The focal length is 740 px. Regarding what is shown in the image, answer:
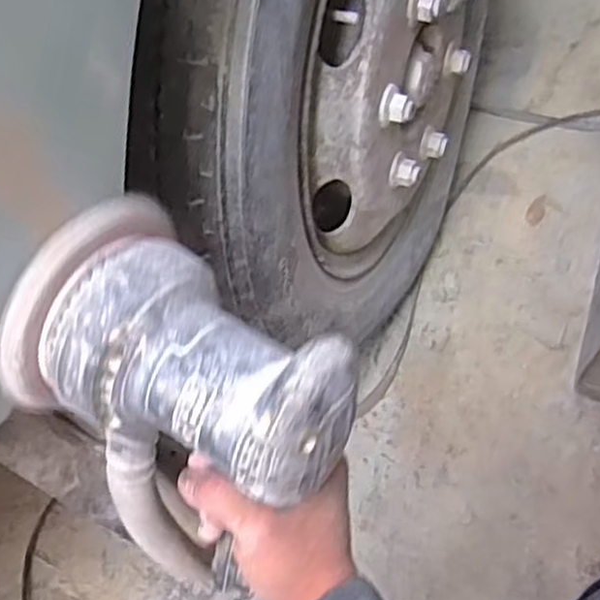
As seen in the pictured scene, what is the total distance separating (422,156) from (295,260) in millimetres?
281

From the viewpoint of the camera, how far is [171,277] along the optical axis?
41.0 cm

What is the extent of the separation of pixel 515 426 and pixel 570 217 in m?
0.36

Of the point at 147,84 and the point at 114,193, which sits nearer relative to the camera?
the point at 114,193

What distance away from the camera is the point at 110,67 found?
1.242ft

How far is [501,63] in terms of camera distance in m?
1.29

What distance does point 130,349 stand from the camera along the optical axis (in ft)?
1.31

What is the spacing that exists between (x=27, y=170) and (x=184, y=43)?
17.4cm

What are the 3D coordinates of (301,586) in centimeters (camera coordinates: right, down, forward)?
(0.1, 16.4, 40.9)

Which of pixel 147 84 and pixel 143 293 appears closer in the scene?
pixel 143 293

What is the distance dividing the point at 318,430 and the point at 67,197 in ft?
0.58

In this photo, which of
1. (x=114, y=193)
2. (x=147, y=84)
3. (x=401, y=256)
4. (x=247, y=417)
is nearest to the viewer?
(x=247, y=417)

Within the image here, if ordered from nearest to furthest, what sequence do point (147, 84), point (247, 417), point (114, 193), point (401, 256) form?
point (247, 417) → point (114, 193) → point (147, 84) → point (401, 256)

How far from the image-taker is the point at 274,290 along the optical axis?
25.47 inches

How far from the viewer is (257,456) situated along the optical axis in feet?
1.23

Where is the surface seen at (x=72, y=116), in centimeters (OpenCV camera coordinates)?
(-11.0, -8.7, 37.2)

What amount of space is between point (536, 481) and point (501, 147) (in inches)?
21.65

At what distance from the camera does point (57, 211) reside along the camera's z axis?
1.283 ft

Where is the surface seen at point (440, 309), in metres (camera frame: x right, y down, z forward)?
(0.201, 0.017, 1.046)

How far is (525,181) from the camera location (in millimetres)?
1161

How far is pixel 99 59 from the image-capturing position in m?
0.37

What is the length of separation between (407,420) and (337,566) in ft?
1.86

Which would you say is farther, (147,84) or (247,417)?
(147,84)
